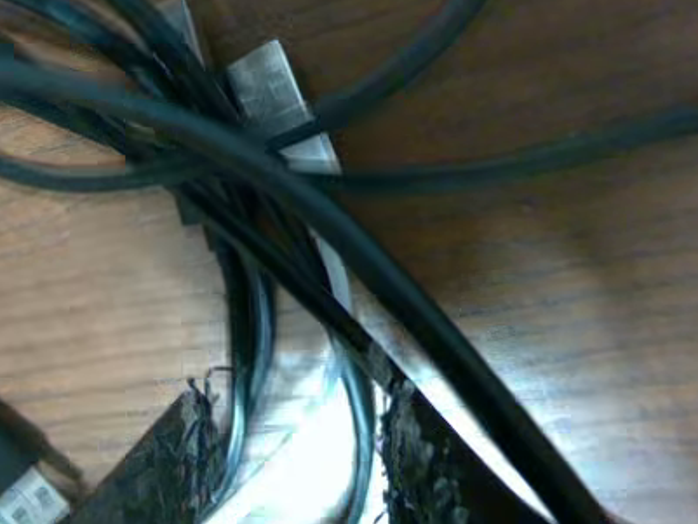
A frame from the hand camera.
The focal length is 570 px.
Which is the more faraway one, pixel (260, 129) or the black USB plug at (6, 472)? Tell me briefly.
The black USB plug at (6, 472) is farther.
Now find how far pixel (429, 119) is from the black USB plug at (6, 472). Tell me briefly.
Somewhere around 13 cm.
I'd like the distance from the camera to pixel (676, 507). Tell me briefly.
12 cm from the camera.
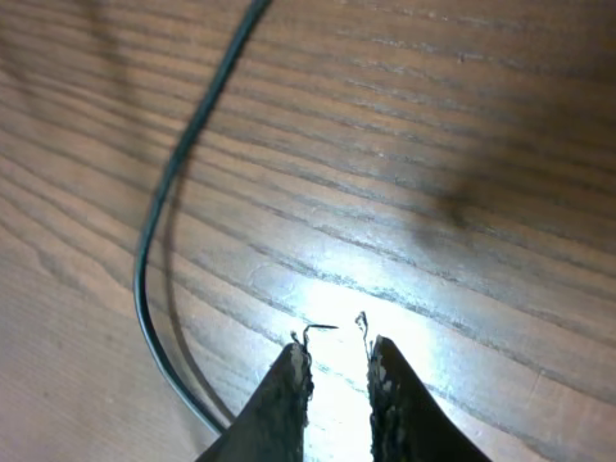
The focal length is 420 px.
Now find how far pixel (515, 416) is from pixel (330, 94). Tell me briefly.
Somewhere around 12 cm.
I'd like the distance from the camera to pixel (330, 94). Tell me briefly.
13 cm from the camera.
